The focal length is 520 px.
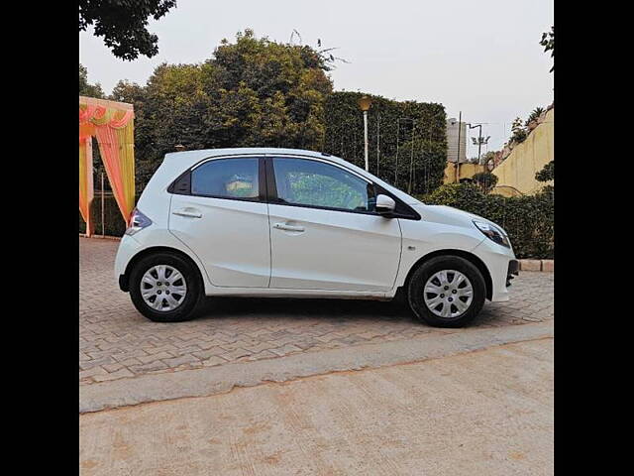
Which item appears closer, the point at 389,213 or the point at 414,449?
the point at 414,449

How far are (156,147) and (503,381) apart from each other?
20.3 m

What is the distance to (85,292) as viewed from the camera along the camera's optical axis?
22.3ft

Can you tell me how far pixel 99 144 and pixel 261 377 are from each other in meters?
11.5

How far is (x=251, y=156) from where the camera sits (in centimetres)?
493

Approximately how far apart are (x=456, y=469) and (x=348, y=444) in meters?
0.50

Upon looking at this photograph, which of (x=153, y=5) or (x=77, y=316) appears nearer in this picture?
(x=77, y=316)

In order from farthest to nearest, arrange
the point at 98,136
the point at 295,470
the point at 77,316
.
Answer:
the point at 98,136 → the point at 295,470 → the point at 77,316

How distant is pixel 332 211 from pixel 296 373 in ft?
5.69

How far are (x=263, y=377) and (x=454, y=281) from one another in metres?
2.04

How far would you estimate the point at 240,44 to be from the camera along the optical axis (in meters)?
21.0

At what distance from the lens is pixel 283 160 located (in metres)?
4.91

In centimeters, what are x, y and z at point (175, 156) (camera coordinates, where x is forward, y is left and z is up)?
(506, 137, 79)

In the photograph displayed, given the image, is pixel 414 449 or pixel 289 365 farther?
pixel 289 365

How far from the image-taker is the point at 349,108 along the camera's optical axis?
1398 centimetres

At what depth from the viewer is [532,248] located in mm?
8289

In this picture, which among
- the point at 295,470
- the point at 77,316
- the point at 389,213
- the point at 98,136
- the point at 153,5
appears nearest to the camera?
the point at 77,316

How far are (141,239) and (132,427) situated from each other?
7.71 ft

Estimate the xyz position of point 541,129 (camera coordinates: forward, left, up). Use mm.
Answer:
(12367, -5328, 2576)

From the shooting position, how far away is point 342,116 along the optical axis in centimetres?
1399

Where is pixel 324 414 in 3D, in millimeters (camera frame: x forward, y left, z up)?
(2793, -40, -943)

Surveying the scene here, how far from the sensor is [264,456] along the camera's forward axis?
2340mm

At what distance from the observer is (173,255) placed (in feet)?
15.6
